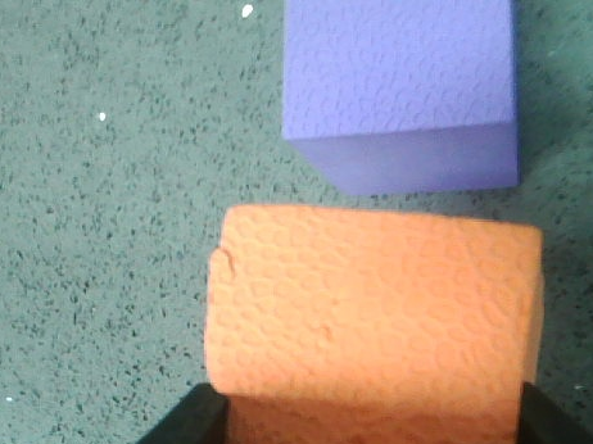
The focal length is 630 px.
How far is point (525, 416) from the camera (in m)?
0.097
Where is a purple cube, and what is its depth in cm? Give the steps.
Location: (399, 89)
Endpoints: (284, 97), (515, 97)
Size in the image = 515 - 284 = 231 px
True size ~ 6.0 cm
Distance from the camera = focal length * true size / size in the image = 630 * 6.0 / 231 = 16.4 cm
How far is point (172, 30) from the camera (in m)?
0.254
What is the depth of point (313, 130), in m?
0.166
